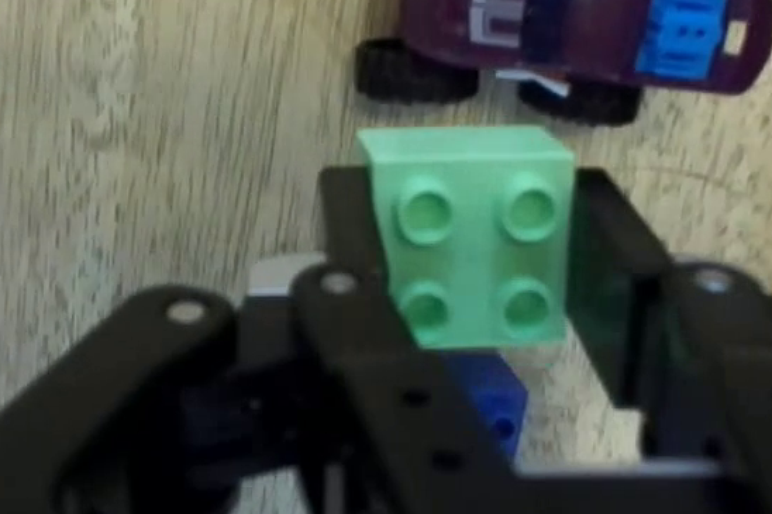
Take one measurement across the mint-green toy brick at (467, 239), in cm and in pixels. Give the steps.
True span ≈ 3.4 cm
Endpoints: (466, 129), (468, 347)
Span in the image = √((468 - 466)² + (347 - 129)²) = 218 px
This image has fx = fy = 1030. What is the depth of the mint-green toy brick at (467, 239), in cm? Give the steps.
Distance from the camera = focal length · true span / span in the image = 1030 · 3.4 / 218 = 16.1 cm
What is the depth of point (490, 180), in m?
0.154
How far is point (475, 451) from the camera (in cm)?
9.0
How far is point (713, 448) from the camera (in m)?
0.098
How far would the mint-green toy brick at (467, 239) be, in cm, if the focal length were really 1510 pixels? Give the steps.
Distance from the camera = focal length · true span / span in the image = 1510 · 3.4 / 218 = 23.6 cm
